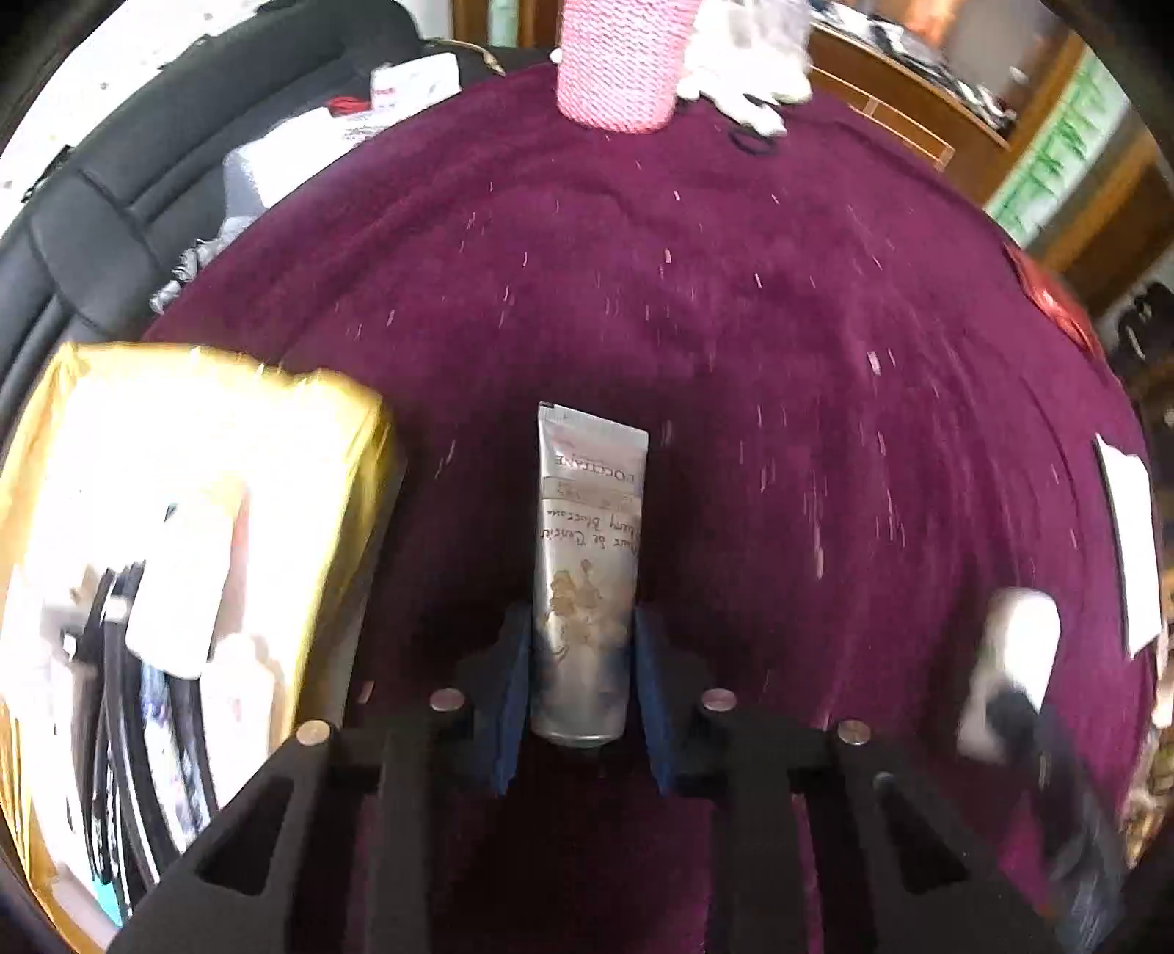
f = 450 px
Question: i need the depth for the silver tube
Give it in centimeters.
Answer: 12.4 centimetres

Question: How wide does the silver tube measure (centimeters)?
Answer: 2.6 centimetres

